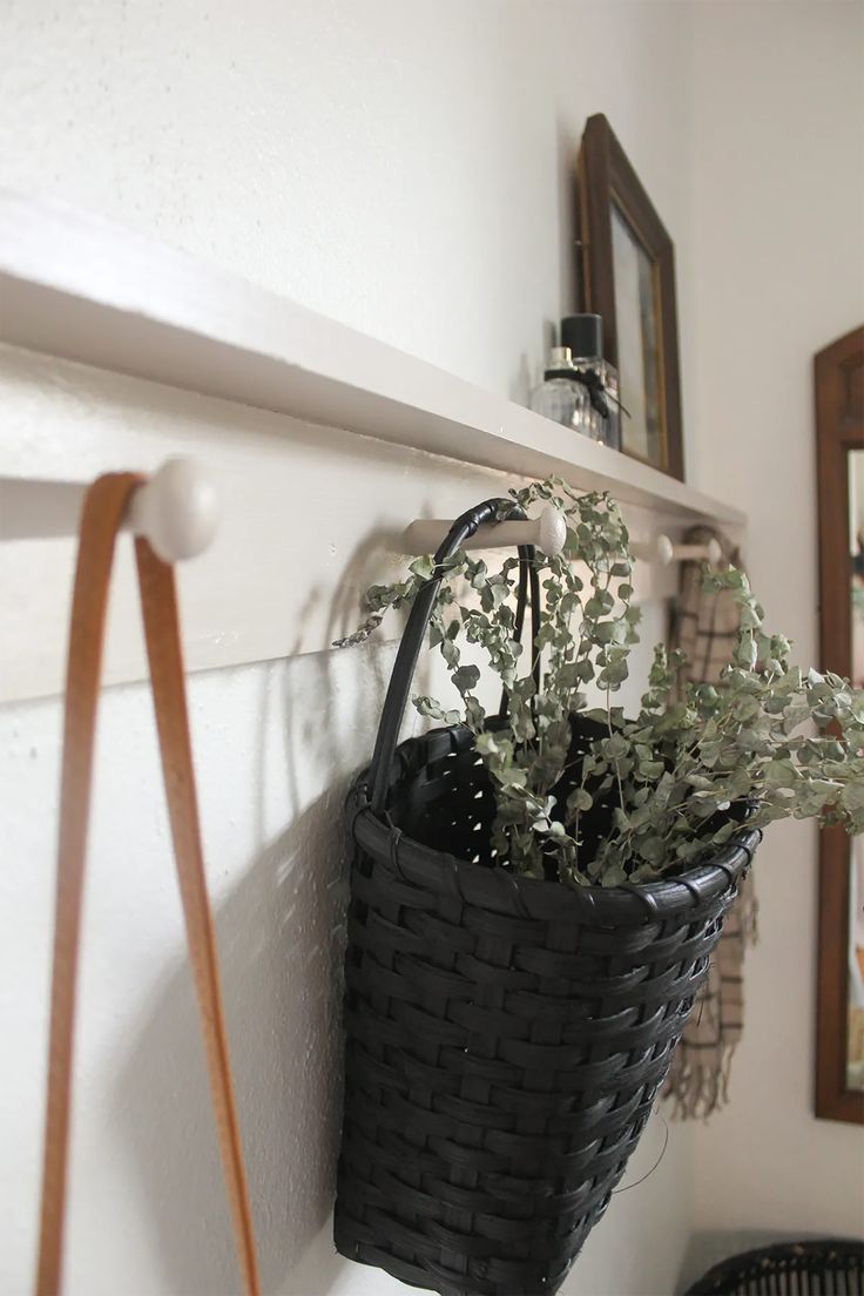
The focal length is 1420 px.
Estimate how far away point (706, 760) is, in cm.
70.7
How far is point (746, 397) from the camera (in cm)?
168.2
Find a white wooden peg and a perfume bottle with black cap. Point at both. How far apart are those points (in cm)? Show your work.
White wooden peg: at (491, 535), depth: about 72.6 cm
Perfume bottle with black cap: at (593, 377), depth: about 102.8 cm
Offset in the image plane: about 16.4 cm
Depth offset = 102.8 - 72.6 = 30.2 cm
Straight-line distance = sqrt(offset in the image plane^2 + depth offset^2) = sqrt(16.4^2 + 30.2^2) = 34.4 cm
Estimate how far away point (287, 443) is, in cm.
65.9
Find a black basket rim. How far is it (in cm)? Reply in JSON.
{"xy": [537, 888], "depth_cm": 62.5}
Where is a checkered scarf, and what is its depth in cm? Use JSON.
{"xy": [726, 967], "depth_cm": 155.7}
